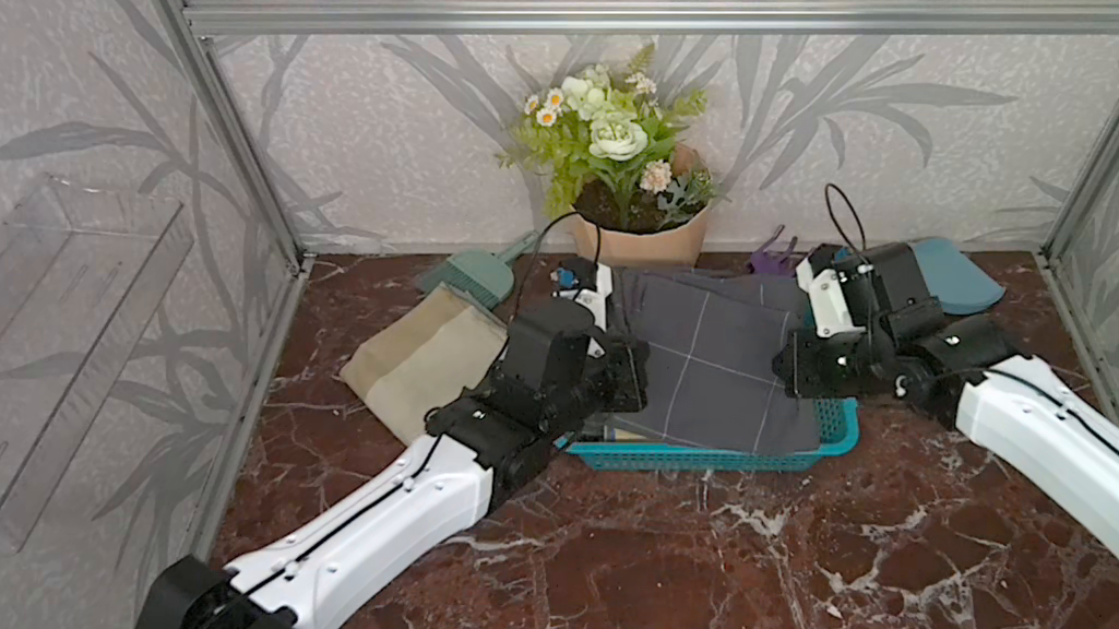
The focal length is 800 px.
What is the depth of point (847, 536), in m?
0.941
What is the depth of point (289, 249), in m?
1.240
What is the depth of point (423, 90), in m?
1.063
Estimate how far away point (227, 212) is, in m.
1.110
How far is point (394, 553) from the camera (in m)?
0.515
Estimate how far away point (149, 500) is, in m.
0.936
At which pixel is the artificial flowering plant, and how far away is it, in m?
(603, 142), 0.913 m
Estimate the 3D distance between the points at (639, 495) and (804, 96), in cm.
56.9
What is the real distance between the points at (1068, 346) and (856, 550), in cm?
46.7
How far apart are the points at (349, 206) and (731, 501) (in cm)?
71.9
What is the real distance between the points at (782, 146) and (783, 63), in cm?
13.7
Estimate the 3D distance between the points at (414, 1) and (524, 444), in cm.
62.1
